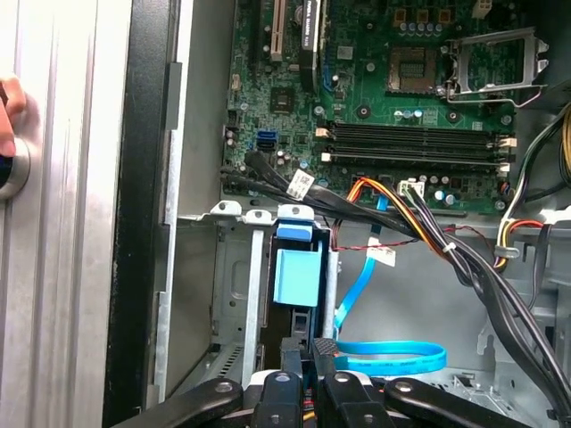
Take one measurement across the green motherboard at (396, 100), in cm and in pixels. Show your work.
Real span ≈ 24.2 cm
Endpoints: (229, 89), (513, 109)
Apparent span = √((513 − 229)² + (109 − 89)²) = 285 px
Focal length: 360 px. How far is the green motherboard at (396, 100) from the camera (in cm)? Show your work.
Depth = focal length × real span / apparent span = 360 × 24.2 / 285 = 30.6 cm
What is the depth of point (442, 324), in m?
0.32
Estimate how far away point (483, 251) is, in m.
0.30
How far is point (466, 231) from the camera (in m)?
0.30
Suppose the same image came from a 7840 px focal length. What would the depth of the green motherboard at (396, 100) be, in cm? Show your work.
Depth = focal length × real span / apparent span = 7840 × 24.2 / 285 = 665.7 cm
